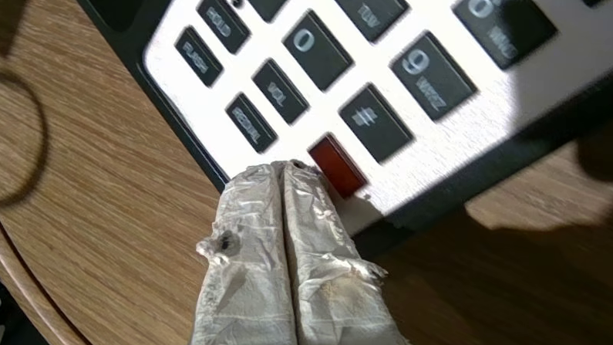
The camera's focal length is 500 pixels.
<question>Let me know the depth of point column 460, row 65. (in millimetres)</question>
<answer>99</answer>
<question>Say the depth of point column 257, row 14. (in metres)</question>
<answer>0.117</answer>
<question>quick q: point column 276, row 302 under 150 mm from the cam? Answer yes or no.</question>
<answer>Yes</answer>
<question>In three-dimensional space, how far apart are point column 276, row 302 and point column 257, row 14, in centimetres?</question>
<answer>6.7</answer>
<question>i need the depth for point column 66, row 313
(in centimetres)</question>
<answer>23.3</answer>
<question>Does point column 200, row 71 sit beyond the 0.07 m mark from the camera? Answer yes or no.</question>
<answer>Yes</answer>
